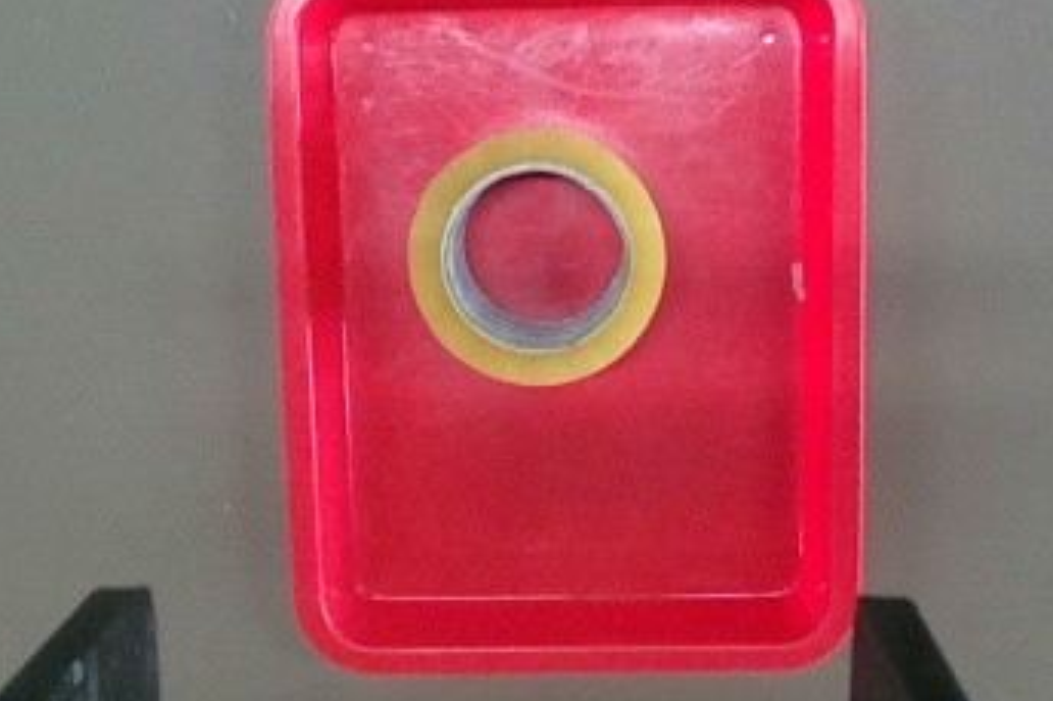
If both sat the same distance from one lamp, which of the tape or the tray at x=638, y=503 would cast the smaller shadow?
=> the tape
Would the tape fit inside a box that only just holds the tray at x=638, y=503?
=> yes
